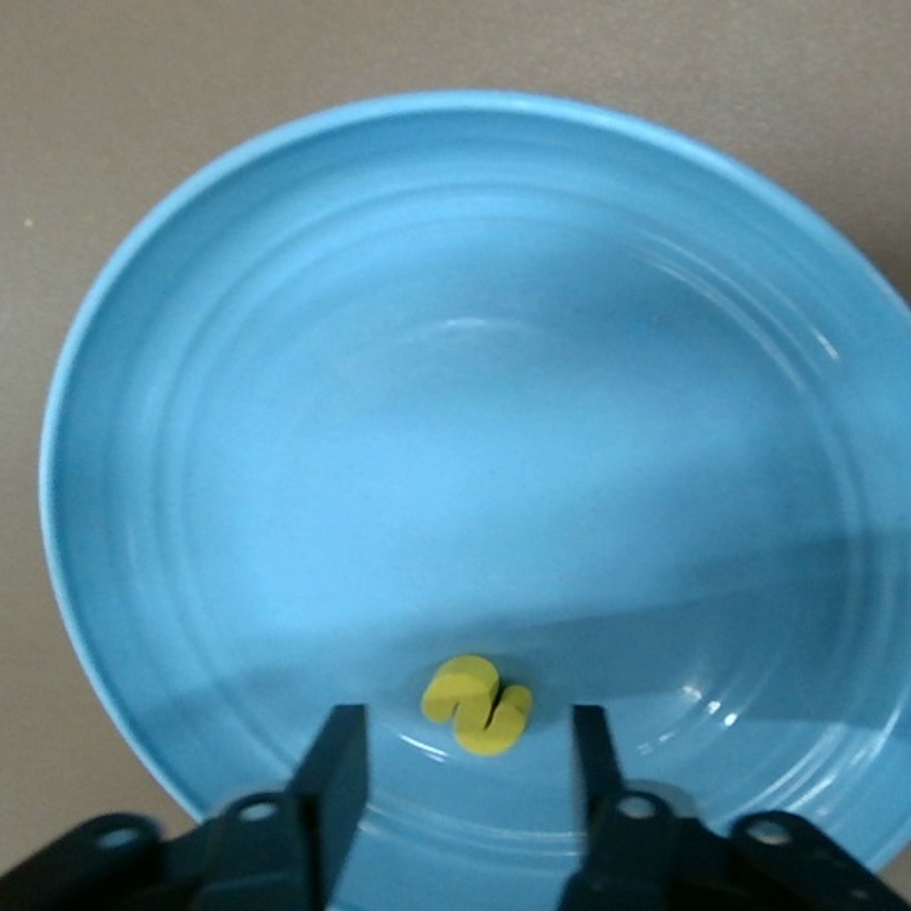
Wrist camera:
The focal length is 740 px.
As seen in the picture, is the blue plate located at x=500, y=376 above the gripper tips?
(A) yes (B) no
(A) yes
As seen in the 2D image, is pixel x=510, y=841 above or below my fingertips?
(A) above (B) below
(B) below
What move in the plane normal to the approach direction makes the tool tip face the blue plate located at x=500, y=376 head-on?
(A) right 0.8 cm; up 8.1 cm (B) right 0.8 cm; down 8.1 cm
(A) right 0.8 cm; up 8.1 cm
